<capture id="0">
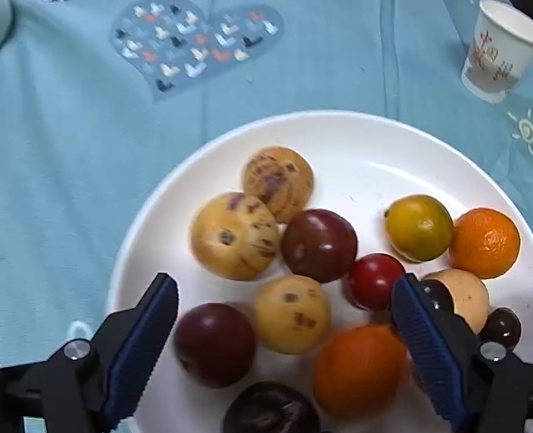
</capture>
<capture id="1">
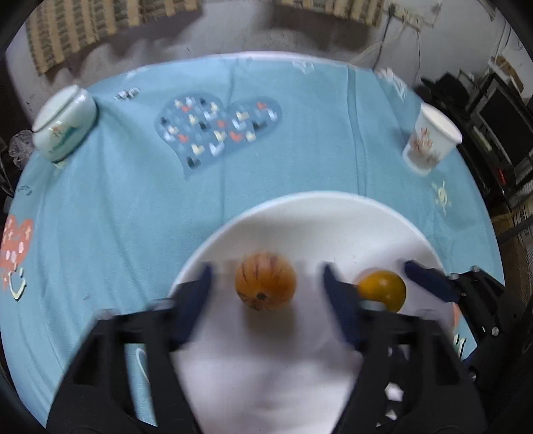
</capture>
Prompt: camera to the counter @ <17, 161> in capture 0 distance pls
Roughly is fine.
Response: 230 millimetres.

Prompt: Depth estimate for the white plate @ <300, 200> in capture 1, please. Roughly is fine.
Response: Roughly 156 millimetres from the viewpoint.

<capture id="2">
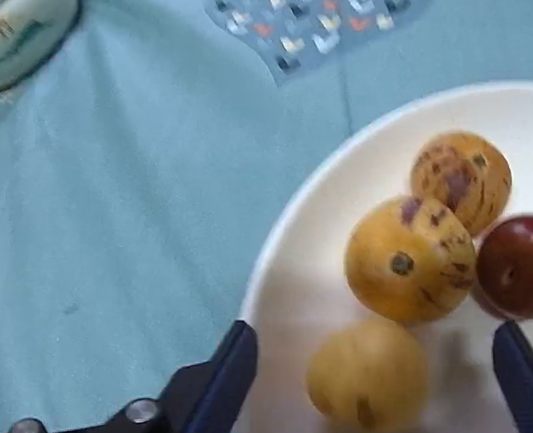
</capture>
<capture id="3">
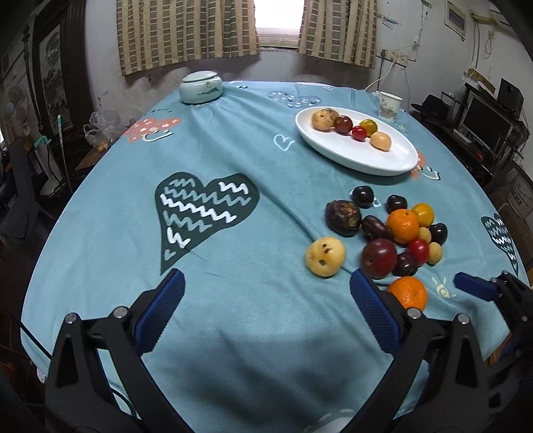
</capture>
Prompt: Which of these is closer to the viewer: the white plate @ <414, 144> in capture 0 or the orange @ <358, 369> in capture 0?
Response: Pretty sure it's the orange.

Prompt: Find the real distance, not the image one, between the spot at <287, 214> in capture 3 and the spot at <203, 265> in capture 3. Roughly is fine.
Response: Around 112 millimetres, point to point.

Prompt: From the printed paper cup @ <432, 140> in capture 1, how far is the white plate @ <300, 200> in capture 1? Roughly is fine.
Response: I get 195 millimetres.

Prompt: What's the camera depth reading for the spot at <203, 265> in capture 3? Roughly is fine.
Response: The camera is 195 millimetres from the spot at <203, 265> in capture 3.

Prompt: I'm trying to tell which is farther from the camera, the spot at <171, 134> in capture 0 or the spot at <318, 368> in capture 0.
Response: The more distant is the spot at <171, 134> in capture 0.

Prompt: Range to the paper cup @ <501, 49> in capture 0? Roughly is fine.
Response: It's about 242 millimetres away.

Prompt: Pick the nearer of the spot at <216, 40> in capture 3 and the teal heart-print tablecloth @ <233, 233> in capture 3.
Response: The teal heart-print tablecloth @ <233, 233> in capture 3.

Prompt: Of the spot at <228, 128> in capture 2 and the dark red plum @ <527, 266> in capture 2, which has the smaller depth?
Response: Looks like the dark red plum @ <527, 266> in capture 2.

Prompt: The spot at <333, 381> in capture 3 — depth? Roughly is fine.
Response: It's 116 millimetres away.

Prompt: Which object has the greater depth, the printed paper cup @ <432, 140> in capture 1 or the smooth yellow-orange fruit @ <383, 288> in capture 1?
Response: The more distant is the printed paper cup.

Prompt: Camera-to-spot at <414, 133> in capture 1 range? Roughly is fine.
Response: Somewhere near 207 millimetres.

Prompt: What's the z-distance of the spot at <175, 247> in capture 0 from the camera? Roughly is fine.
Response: I'd estimate 192 millimetres.

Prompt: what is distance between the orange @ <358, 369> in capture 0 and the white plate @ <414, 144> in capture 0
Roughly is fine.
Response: 153 millimetres or so.

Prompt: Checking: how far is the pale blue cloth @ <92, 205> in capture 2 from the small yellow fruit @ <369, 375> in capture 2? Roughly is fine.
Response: Around 178 millimetres.

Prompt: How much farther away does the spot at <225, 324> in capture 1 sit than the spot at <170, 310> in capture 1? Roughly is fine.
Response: Approximately 63 millimetres.

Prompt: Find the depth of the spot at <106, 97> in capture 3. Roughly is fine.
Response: The camera is 960 millimetres from the spot at <106, 97> in capture 3.

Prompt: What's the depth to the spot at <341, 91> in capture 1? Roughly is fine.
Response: Looks like 290 millimetres.

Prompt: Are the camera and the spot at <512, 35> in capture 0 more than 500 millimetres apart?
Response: no

